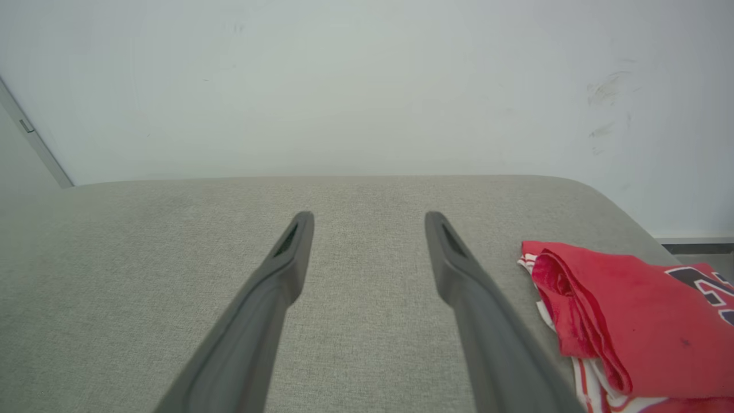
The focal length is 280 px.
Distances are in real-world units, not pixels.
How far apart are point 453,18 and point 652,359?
0.555m

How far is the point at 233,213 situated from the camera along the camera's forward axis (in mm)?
419

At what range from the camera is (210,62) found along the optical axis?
22.91 inches

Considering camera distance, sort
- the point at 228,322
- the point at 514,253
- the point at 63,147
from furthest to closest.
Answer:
1. the point at 63,147
2. the point at 514,253
3. the point at 228,322

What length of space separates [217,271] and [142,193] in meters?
0.323

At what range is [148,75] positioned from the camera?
0.609m

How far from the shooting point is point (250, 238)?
36.5 centimetres

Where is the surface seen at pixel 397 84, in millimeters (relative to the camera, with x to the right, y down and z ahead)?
(64, -245, 576)

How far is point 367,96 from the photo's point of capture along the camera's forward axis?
0.593 m

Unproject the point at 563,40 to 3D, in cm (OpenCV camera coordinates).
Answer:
(37.0, -30.6, 51.0)

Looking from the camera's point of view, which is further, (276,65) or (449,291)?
(276,65)

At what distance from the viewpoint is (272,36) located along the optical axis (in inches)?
21.50

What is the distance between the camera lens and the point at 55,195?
1.789 feet

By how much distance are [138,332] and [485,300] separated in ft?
1.083

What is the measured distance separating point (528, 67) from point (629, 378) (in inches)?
21.58

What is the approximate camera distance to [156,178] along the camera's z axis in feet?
2.500
